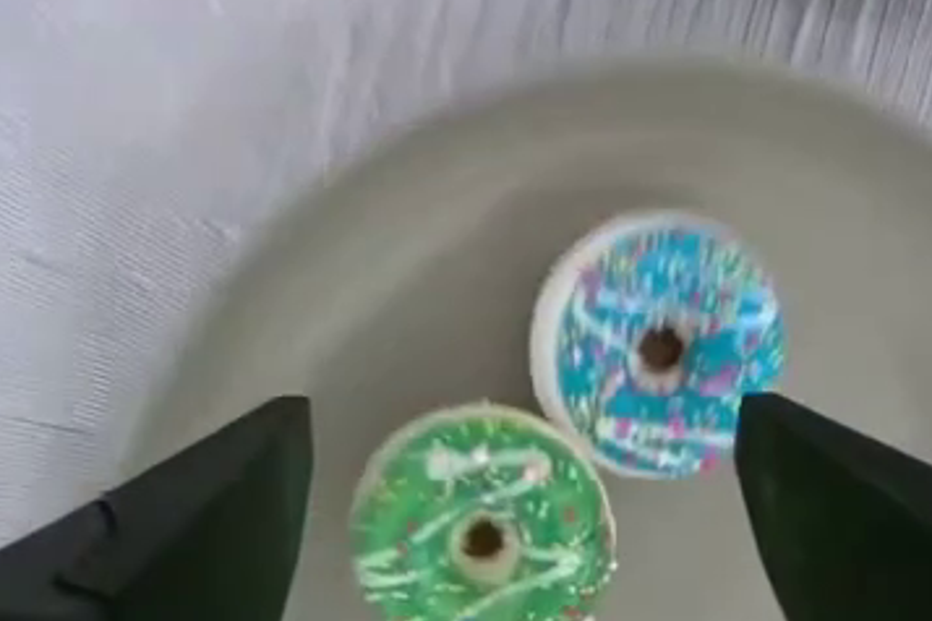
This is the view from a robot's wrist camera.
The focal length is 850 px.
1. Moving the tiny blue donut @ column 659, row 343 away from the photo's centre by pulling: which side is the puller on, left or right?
right
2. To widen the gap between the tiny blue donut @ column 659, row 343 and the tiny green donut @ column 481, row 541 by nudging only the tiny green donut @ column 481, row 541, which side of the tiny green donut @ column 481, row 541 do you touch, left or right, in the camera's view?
right
